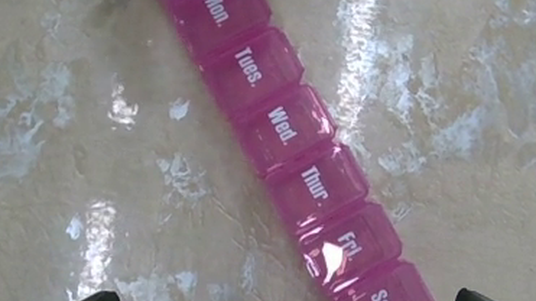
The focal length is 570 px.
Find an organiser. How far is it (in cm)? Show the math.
Position in the image: (377, 295)
Opposite edges: (246, 155), (325, 110)
Apparent size = √((325 - 246)² + (155 - 110)²) = 91 px
Actual size ≈ 3.9 cm
Depth = focal length · actual size / apparent size = 570 · 3.9 / 91 = 24.4 cm
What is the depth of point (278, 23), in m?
0.264
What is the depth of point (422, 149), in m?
0.266
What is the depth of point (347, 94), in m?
0.265
